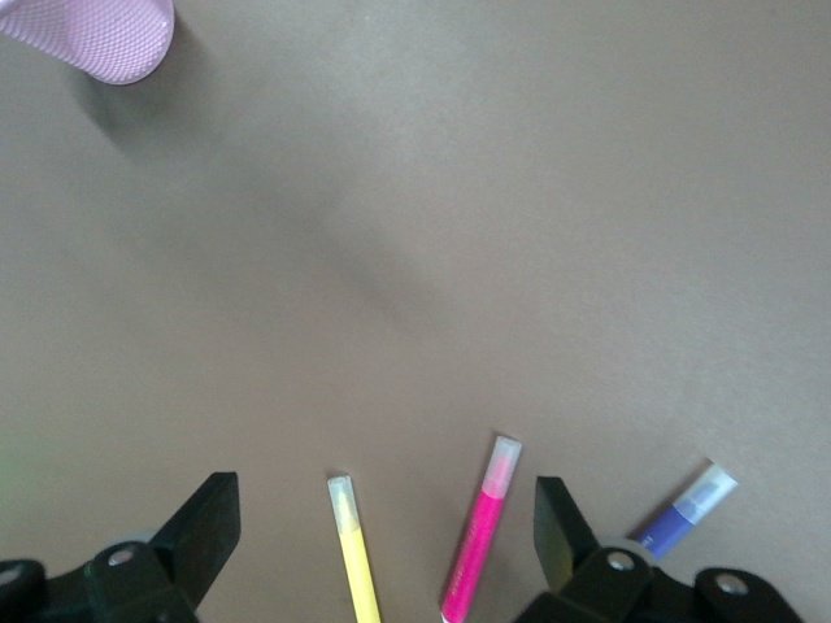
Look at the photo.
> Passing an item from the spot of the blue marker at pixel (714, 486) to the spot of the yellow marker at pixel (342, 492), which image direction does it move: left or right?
left
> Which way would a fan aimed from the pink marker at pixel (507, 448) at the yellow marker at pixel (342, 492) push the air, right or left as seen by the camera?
left
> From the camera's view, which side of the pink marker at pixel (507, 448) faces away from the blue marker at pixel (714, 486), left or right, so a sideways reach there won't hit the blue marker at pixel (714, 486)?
left
